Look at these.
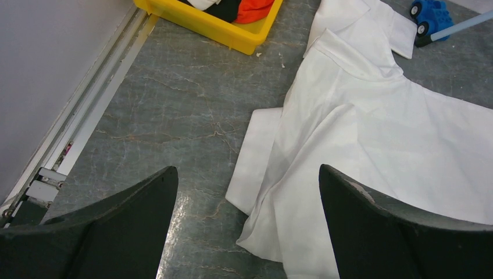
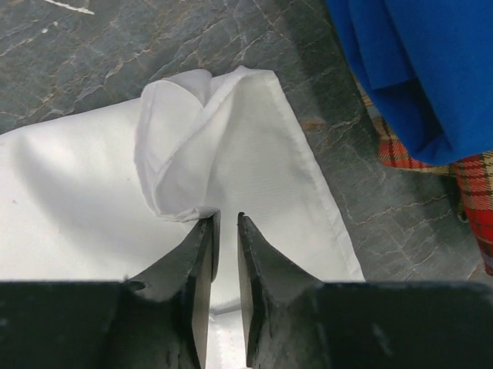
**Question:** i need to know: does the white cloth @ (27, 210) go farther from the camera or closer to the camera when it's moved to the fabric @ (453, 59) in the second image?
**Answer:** Closer

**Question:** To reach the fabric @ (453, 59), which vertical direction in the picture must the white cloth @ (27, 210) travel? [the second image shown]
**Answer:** Up

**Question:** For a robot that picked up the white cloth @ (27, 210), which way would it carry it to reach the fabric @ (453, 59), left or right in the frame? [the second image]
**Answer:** Right

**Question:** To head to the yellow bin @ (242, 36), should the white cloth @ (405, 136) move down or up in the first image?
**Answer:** Up

